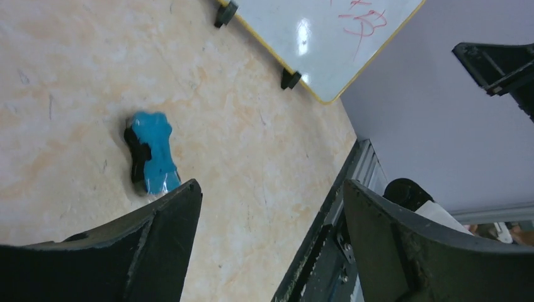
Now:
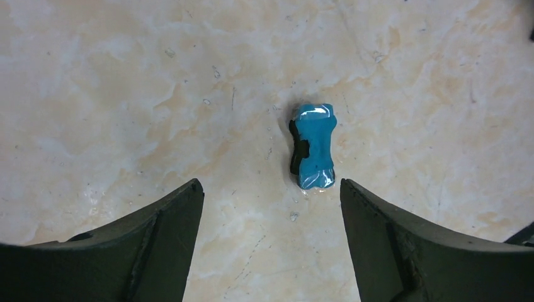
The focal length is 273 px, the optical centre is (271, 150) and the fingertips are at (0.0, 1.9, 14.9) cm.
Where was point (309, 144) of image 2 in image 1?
[150, 147]
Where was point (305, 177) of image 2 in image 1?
[152, 181]
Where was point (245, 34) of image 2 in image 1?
[60, 47]
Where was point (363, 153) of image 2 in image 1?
[199, 163]
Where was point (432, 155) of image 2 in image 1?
[250, 163]
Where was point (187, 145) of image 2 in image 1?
out of view
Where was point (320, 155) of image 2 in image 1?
[162, 159]
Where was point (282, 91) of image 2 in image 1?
[110, 104]
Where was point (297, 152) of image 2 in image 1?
[137, 161]
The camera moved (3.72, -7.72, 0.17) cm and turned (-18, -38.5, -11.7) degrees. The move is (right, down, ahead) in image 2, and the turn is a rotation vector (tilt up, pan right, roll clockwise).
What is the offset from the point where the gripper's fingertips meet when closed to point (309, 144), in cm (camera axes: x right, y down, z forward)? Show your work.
Match in image 1: (150, 147)
Lens distortion: small
Without the rotation = (150, 147) rotated by (18, 38.5, 11.7) degrees = (354, 52)
Disparity in y = 52 - 144 = -92 px
Pixels from centre = 52 - 150 = -98 px
Depth = (focal length * move down - pixels from centre * move ahead) / disparity = (273 * (-7.72) - (-98) * 0.17) / (-92) = (-2107.56 - (-16.66)) / (-92) = -2090.9 / (-92) = 22.7 cm
Right of the camera = (x - centre x) * depth / focal length = (309 - 271) * 22.7 / 273 = 3.2 cm
Down from the camera = (y - centre y) * depth / focal length = (144 - 150) * 22.7 / 273 = -0.5 cm
Offset = (right, down, depth) - fingertips = (3.2, -0.5, 22.7) - (0.0, 1.9, 14.9) = (3.2, -2.4, 7.8) cm
Between the fingers? no
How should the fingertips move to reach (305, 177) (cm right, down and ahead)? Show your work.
Match in image 1: (152, 181)
Lens distortion: small
Without the rotation = (152, 181) rotated by (18, 38.5, 11.7) degrees = (349, 87)
Disparity in y = 87 - 177 = -90 px
Pixels from centre = 87 - 150 = -63 px
Depth = (focal length * move down - pixels from centre * move ahead) / disparity = (273 * (-7.72) - (-63) * 0.17) / (-90) = (-2107.56 - (-10.71)) / (-90) = -2096.85 / (-90) = 23.3 cm
Right of the camera = (x - centre x) * depth / focal length = (305 - 271) * 23.3 / 273 = 2.9 cm
Down from the camera = (y - centre y) * depth / focal length = (177 - 150) * 23.3 / 273 = 2.3 cm
Offset = (right, down, depth) - fingertips = (2.9, 2.3, 23.3) - (0.0, 1.9, 14.9) = (2.9, 0.4, 8.4) cm
Between the fingers? no
